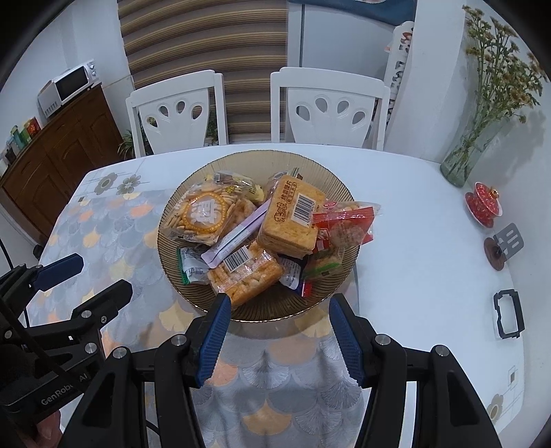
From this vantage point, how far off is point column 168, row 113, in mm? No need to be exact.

541

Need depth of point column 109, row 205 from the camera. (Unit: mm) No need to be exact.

372

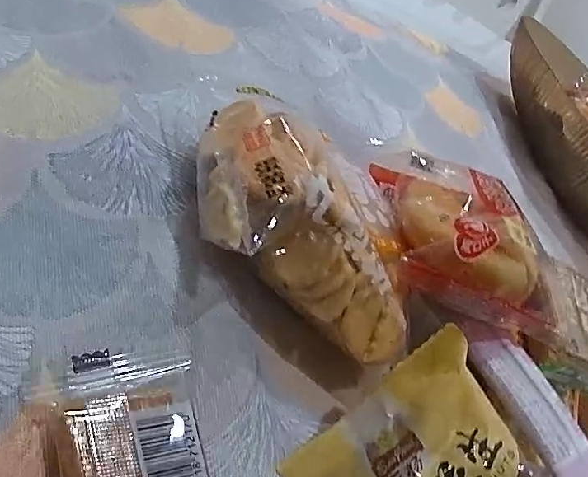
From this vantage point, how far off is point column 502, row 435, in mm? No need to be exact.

128

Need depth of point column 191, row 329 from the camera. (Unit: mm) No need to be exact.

142

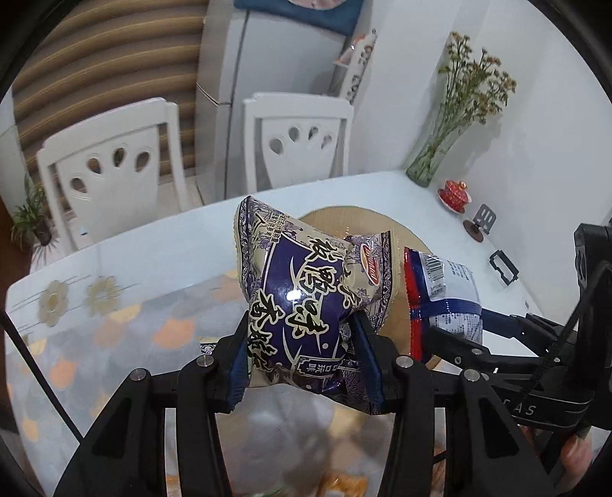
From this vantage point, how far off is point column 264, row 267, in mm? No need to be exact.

100

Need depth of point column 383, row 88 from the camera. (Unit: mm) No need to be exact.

571

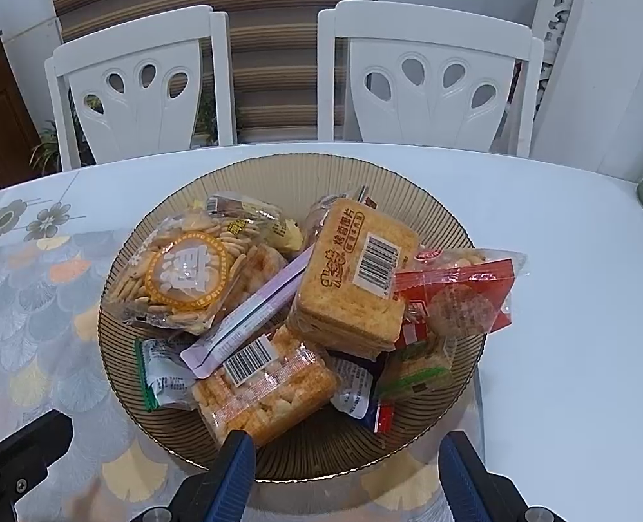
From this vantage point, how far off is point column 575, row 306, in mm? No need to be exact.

331

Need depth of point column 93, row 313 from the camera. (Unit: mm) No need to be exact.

322

